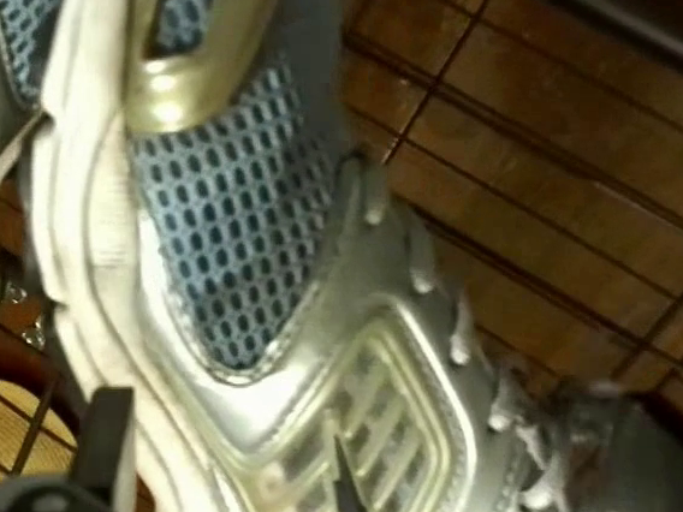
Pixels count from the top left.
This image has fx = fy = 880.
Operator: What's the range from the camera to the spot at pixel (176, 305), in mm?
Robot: Approx. 169 mm
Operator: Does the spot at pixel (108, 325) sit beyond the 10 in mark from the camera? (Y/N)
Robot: N
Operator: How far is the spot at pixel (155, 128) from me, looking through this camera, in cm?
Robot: Approx. 15.7 cm
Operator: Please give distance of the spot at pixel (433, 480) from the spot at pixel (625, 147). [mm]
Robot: Approx. 292 mm
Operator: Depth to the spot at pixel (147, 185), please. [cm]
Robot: Approx. 16.0 cm
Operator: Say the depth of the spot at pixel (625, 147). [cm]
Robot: Approx. 44.3 cm
